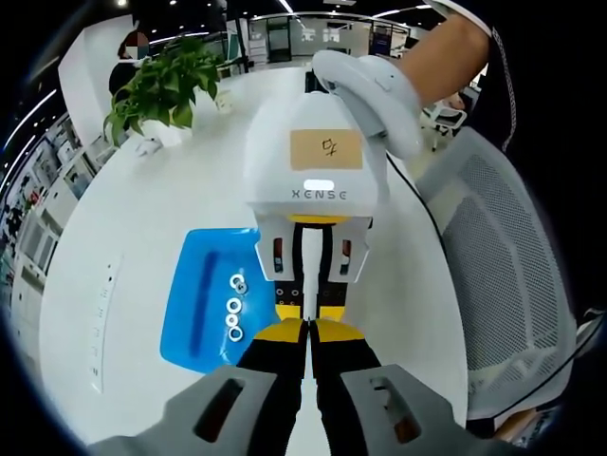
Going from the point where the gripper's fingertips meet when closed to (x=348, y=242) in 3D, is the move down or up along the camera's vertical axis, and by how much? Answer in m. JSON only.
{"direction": "up", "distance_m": 0.049}

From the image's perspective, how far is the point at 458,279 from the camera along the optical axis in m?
0.261

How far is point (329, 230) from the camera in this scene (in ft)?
0.473

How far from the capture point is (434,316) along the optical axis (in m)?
0.204

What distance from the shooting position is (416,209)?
12.15 inches

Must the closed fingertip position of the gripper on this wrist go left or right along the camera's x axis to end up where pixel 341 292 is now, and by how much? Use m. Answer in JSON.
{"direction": "right", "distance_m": 0.024}

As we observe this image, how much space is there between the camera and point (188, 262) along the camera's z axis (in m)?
0.218

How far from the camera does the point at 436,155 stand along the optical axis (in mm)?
1678

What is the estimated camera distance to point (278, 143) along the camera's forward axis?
0.067 m

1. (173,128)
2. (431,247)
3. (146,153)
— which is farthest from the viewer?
(146,153)

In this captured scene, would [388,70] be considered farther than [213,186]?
No

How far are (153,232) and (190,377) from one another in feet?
0.868

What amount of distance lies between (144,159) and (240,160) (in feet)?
1.352

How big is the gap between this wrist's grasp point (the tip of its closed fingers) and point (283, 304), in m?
0.045

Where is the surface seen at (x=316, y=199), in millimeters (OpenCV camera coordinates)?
(3, -10, 68)

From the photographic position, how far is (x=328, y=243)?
149 mm

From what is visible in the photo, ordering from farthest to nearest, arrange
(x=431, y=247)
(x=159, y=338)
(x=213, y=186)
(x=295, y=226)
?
(x=213, y=186)
(x=431, y=247)
(x=159, y=338)
(x=295, y=226)

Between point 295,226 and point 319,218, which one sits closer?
point 319,218

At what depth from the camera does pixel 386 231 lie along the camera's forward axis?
0.285 metres

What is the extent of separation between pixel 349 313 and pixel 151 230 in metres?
0.371

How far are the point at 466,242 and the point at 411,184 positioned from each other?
15.2 cm

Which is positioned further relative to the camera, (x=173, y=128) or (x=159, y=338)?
(x=173, y=128)

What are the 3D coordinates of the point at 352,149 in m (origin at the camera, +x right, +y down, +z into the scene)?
(0.016, -0.028, 0.065)

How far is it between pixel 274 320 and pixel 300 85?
992 mm

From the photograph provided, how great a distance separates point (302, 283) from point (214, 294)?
0.144m

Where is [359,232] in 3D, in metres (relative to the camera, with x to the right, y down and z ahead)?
(0.038, 0.002, 0.141)

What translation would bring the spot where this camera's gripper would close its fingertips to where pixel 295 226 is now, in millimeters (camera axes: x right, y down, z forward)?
(-12, -60, 28)
